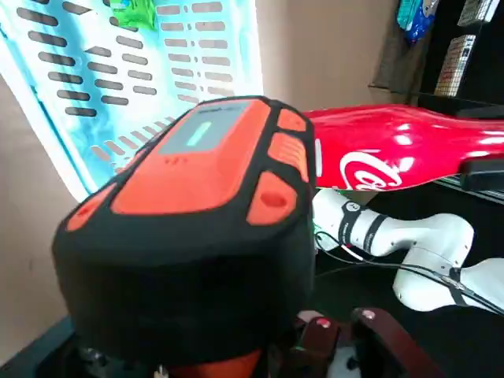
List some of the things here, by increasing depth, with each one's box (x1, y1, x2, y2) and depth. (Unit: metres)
- light blue plastic basket: [0, 0, 262, 201]; 0.404 m
- blue snack bag: [405, 0, 439, 43]; 0.892 m

